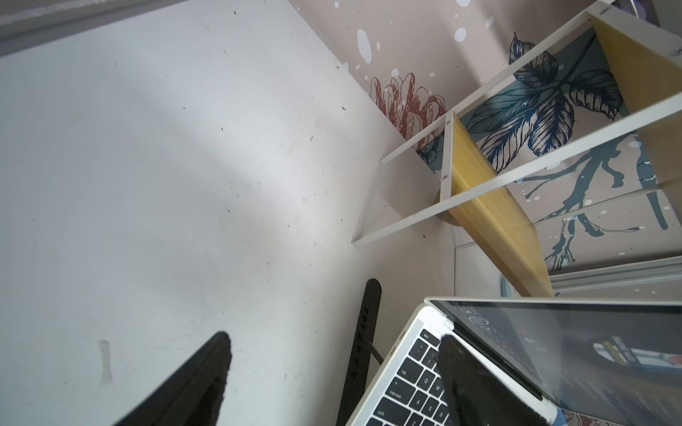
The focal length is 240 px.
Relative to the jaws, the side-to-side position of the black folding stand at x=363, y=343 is 3.4 cm right.
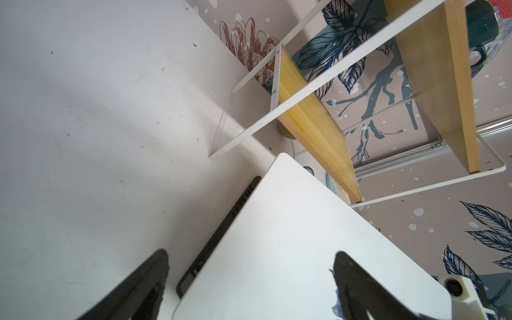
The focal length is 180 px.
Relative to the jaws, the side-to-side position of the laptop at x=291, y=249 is 4.1 cm right.
